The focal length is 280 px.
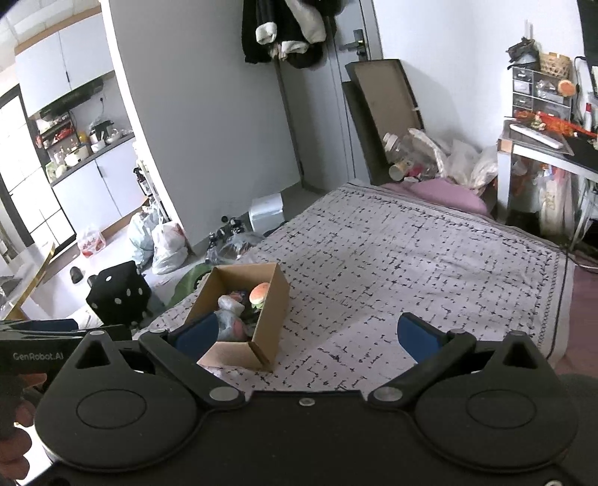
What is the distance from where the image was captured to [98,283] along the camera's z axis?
45.80 inches

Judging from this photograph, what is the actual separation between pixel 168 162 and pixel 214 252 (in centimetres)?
54.1

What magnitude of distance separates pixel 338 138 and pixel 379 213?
36.84 inches

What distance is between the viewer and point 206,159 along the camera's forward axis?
56.73 inches

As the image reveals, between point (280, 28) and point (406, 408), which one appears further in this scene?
point (280, 28)

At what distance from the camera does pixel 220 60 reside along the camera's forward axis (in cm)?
123.9

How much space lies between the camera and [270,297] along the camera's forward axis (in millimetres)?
486

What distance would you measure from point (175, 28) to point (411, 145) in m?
1.296

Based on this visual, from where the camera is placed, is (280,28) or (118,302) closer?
(280,28)

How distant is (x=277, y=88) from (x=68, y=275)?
2.281 metres

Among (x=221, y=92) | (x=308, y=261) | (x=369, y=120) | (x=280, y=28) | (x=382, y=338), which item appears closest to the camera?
(x=382, y=338)

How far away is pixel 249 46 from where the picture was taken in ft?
3.898

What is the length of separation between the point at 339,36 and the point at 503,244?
1200 mm

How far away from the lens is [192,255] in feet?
5.233

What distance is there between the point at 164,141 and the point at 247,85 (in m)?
0.586

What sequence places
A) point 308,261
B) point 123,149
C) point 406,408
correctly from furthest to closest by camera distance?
1. point 123,149
2. point 308,261
3. point 406,408

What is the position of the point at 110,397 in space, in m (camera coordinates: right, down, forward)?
(-0.045, 0.034, 0.045)

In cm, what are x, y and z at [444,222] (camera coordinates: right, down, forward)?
(35.4, -6.2, 65.8)

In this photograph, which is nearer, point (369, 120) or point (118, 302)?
point (369, 120)

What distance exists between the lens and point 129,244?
1.549 metres

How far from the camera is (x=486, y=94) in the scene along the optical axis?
782 millimetres

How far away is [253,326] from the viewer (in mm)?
506

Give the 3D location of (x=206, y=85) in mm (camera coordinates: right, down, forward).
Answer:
(-544, -870, 1259)
